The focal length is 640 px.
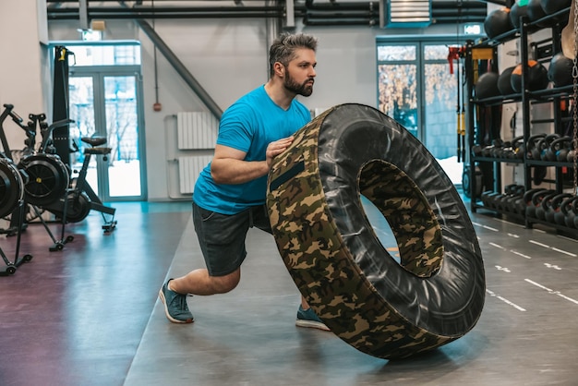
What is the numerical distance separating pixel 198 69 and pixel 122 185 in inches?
94.0

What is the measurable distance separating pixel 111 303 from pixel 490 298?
2258 mm

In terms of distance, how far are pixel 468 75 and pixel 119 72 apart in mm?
5856

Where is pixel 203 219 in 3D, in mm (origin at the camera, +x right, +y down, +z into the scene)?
(-384, 118, 2867)

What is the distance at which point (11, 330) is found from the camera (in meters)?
3.42

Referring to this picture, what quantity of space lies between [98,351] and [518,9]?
5136mm

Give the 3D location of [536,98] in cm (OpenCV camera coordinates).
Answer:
(241, -92, 619)

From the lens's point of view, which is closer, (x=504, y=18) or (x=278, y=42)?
(x=278, y=42)

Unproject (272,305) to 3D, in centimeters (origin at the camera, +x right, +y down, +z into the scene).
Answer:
(-9, 62, 354)

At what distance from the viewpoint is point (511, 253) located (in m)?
4.90

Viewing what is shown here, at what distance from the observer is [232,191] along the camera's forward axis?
2832 millimetres

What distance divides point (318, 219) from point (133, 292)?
2343 millimetres

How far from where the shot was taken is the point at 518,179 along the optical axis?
766 cm

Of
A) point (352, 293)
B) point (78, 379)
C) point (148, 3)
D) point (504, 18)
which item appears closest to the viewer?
point (352, 293)

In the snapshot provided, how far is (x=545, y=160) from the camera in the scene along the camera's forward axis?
5852 mm

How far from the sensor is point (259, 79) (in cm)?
1059

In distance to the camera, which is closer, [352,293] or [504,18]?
[352,293]

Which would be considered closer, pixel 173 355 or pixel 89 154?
pixel 173 355

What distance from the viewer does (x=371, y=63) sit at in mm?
10609

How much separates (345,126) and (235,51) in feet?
27.4

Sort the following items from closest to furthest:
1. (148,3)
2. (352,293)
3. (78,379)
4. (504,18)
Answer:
(352,293) → (78,379) → (504,18) → (148,3)

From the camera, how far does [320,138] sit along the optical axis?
241 cm

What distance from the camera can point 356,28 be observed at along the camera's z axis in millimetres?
10516
